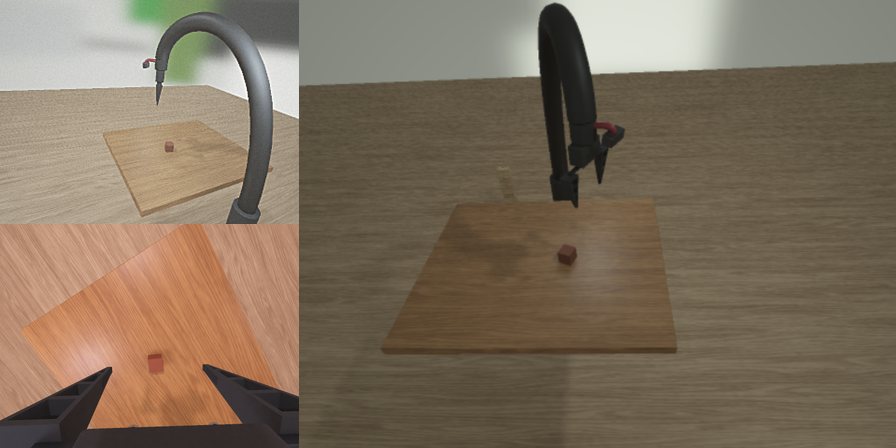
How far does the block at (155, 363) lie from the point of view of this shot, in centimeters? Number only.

39.3

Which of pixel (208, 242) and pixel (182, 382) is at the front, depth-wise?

pixel (208, 242)

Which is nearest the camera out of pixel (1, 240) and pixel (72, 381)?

pixel (72, 381)

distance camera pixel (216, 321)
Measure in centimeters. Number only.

41.2

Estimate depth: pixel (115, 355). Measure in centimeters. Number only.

43.1

